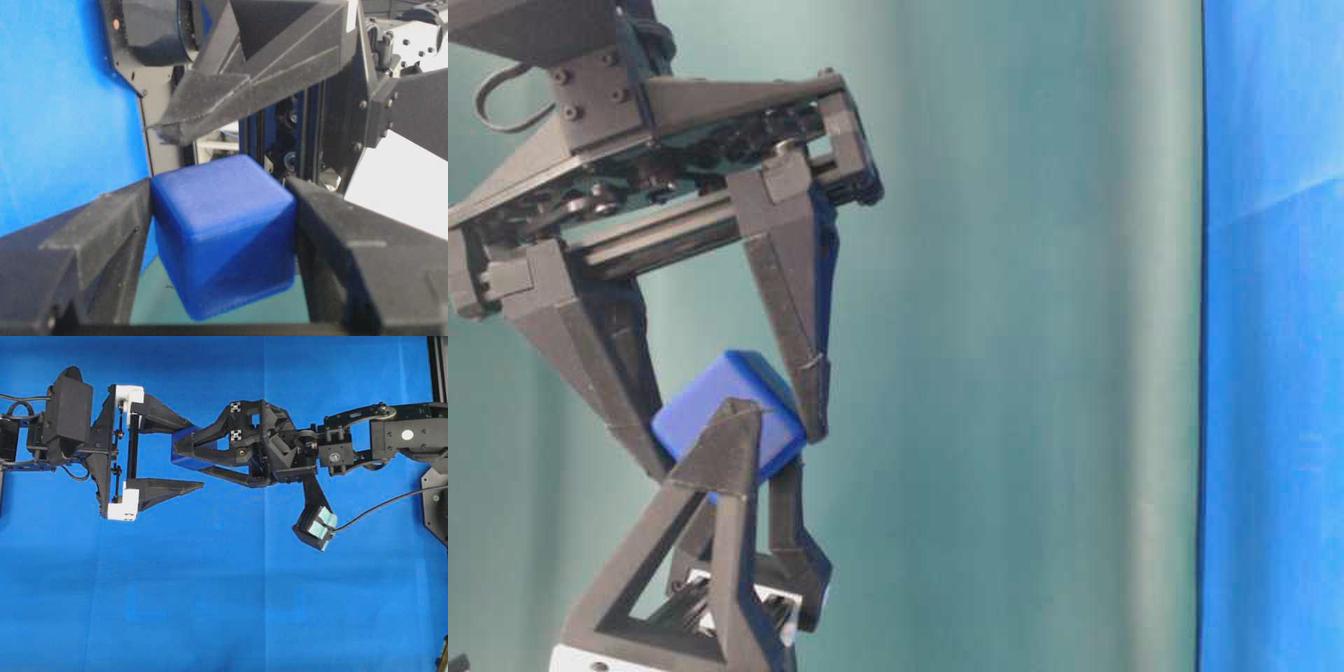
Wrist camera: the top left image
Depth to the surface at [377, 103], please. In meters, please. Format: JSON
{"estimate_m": 0.217}

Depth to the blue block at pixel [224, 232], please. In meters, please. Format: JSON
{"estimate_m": 0.126}

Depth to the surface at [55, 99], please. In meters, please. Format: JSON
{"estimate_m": 0.478}

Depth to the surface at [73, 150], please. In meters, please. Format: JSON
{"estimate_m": 0.513}

